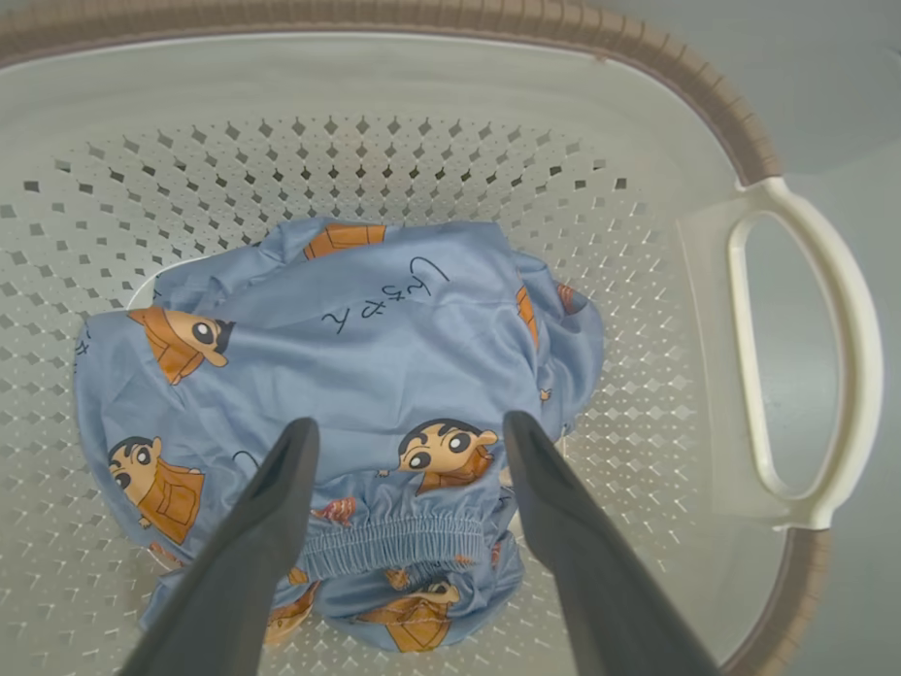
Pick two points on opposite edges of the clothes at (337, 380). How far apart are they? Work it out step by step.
Physical size ≈ 17.1 cm
Opposite edges: (330, 624), (343, 221)
Apparent size = √((343 - 330)² + (624 - 221)²) = 403 px
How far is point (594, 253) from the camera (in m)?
0.21
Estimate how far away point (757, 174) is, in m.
0.15
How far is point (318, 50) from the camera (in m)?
0.15
